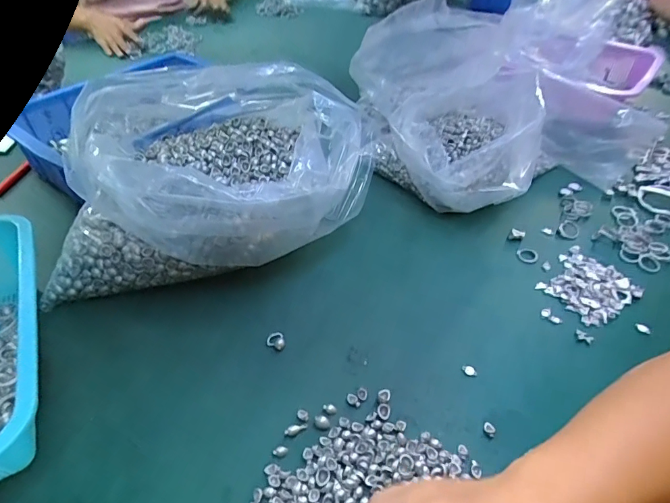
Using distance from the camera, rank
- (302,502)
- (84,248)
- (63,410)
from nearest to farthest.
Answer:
(302,502)
(63,410)
(84,248)

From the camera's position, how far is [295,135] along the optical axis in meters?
0.506

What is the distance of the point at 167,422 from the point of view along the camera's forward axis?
1.124 feet

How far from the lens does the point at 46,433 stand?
0.336 meters

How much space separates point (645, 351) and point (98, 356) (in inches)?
19.49

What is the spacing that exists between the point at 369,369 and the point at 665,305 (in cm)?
30.0

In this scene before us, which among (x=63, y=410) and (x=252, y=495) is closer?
(x=252, y=495)

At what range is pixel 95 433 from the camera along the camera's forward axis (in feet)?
1.107

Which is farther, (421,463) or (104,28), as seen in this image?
(104,28)

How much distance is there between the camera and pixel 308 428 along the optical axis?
1.116 feet

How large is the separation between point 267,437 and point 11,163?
0.565m

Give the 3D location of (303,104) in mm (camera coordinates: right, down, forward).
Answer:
(-34, -160, 461)

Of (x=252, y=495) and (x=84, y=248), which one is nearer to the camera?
(x=252, y=495)

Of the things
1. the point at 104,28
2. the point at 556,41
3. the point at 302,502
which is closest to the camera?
the point at 302,502

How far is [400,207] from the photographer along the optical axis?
1.808 ft

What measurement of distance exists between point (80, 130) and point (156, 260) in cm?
13.5

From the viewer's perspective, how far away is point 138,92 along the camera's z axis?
41.2cm

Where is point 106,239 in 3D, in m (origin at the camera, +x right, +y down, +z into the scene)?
(-0.225, -0.012, 0.418)

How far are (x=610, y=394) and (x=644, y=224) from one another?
0.296 metres

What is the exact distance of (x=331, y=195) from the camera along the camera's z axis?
415 mm

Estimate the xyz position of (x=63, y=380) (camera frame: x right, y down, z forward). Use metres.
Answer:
(-0.233, 0.111, 0.365)

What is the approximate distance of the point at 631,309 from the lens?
1.370 ft

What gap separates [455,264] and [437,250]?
0.088 feet
